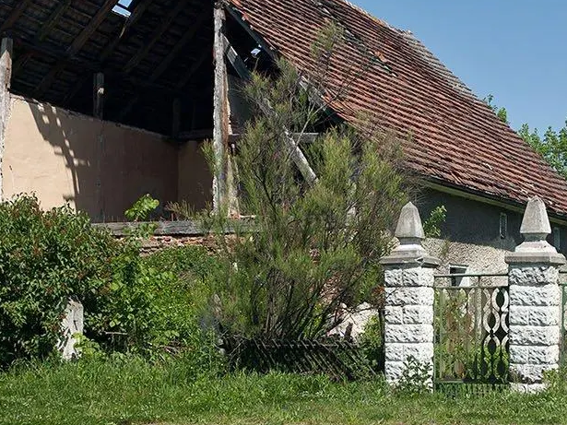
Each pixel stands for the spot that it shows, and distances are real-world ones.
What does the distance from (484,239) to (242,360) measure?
7.13 metres

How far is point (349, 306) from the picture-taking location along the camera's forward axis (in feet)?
55.6

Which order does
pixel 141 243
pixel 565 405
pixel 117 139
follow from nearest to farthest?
pixel 565 405 < pixel 141 243 < pixel 117 139

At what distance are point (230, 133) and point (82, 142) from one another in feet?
14.8

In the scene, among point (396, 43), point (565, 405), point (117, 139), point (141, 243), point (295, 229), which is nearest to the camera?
point (565, 405)

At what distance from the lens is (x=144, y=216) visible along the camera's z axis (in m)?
23.4

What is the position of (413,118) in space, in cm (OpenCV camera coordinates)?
(244, -176, 2240)

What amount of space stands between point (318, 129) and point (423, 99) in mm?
6432

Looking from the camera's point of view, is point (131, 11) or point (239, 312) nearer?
point (239, 312)

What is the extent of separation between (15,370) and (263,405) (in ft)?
16.3

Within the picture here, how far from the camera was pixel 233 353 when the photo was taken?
55.8 feet

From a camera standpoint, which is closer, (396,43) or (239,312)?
(239,312)

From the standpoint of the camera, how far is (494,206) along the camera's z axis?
22889 mm

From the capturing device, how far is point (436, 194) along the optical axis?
20.7 meters

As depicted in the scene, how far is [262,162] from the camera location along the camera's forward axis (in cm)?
1690

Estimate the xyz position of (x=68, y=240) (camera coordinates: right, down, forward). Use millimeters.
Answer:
(-3300, 425, 18713)

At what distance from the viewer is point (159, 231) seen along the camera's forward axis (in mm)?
20713

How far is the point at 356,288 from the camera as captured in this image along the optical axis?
54.9 ft

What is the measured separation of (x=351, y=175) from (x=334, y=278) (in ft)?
4.84

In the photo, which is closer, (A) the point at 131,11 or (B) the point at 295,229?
(B) the point at 295,229

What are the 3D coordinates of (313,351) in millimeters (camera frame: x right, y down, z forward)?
(422, 1914, 16531)

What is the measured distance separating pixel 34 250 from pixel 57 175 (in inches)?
216

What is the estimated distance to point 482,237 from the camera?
879 inches
